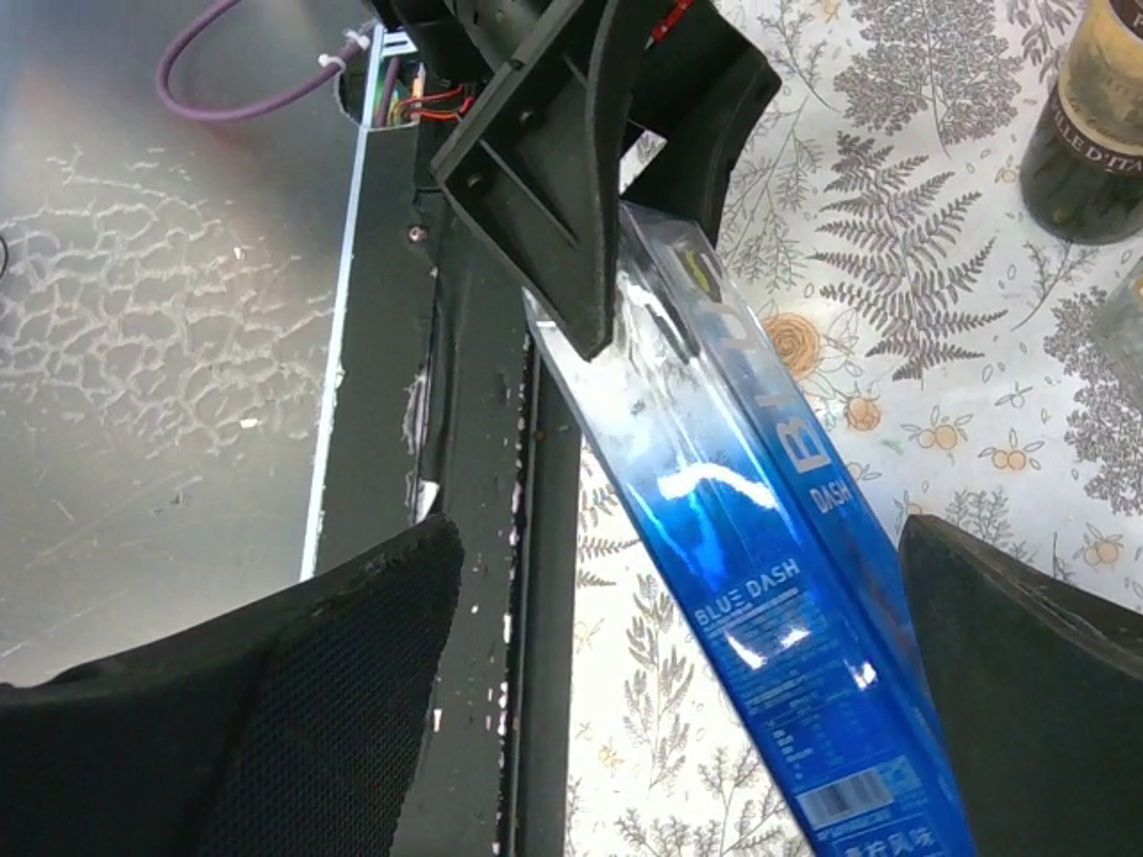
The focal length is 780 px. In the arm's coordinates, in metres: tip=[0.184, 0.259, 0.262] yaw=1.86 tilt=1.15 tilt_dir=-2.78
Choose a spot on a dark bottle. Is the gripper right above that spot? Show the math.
Dark bottle: at (1138, 108)
Going straight down, the gripper lands at: (738, 577)
Offset right in the picture ≈ 0.162 m
Offset up in the picture ≈ 0.190 m
Picture right, in the arm's axes = (cos(yaw), sin(yaw)) = (cos(1.86), sin(1.86)) = (-0.285, 0.958)
Picture up, in the arm's axes = (-sin(yaw), cos(yaw)) = (-0.958, -0.285)
Move = offset right · picture right + offset up · picture up = 0.162 · (-0.285, 0.958) + 0.190 · (-0.958, -0.285) = (-0.228, 0.101) m
Goal = tip + move = (0.184, 0.259) + (-0.228, 0.101) = (-0.044, 0.360) m
Length of the move = √((-0.228)² + 0.101²) = 0.249 m
Lined up (within 0.02 m)? 0.249 ≥ 0.02, so no
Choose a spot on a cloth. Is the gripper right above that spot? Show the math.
Cloth: at (995, 357)
Going straight down, the gripper lands at: (738, 577)
Offset right in the picture ≈ 0.122 m
Offset up in the picture ≈ 0.127 m
Picture right, in the arm's axes = (cos(yaw), sin(yaw)) = (cos(1.86), sin(1.86)) = (-0.285, 0.958)
Picture up, in the arm's axes = (-sin(yaw), cos(yaw)) = (-0.958, -0.285)
Move = offset right · picture right + offset up · picture up = 0.122 · (-0.285, 0.958) + 0.127 · (-0.958, -0.285) = (-0.156, 0.081) m
Goal = tip + move = (0.184, 0.259) + (-0.156, 0.081) = (0.028, 0.340) m
Length of the move = √((-0.156)² + 0.081²) = 0.176 m
Lined up (within 0.02 m)? 0.176 ≥ 0.02, so no
